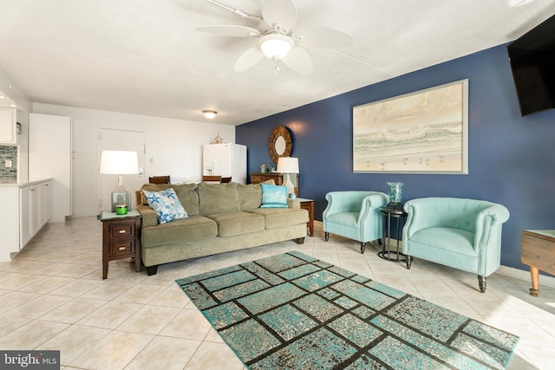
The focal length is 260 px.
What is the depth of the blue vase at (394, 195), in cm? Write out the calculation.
Opposite edges: (395, 181), (395, 209)
True span: about 34.3 cm
Span in pixels = 209 - 181 = 28 px
Distance from the camera = focal length * true span / span in pixels = 260 * 34.3 / 28 = 318.5 cm
